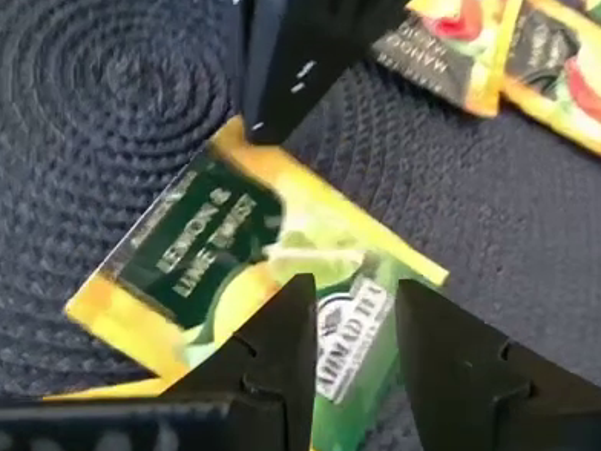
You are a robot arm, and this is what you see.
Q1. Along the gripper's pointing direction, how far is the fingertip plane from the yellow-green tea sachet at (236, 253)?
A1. Roughly 23 mm.

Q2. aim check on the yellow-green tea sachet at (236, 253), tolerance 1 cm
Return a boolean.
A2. False

